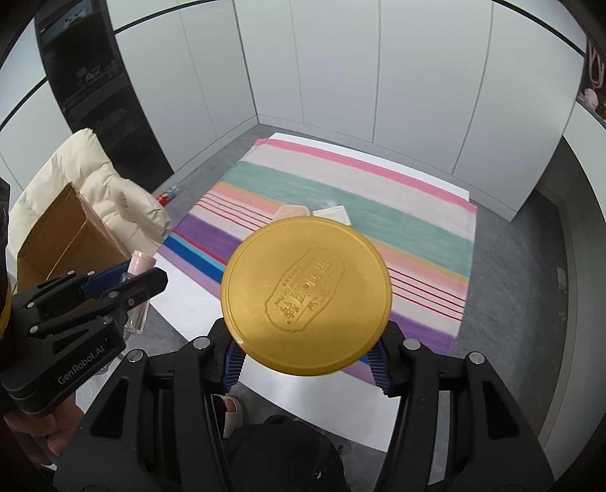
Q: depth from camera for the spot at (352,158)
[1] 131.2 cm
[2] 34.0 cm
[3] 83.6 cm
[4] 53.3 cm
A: 4
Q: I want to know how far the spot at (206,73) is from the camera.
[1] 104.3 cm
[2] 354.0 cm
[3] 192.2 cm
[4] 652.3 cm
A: 1
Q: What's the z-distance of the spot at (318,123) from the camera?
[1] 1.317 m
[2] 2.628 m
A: 1
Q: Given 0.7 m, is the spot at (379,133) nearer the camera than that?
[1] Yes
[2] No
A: 2
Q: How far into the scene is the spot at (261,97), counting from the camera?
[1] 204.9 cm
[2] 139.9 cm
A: 2
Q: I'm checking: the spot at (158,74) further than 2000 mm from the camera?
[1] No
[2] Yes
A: 1
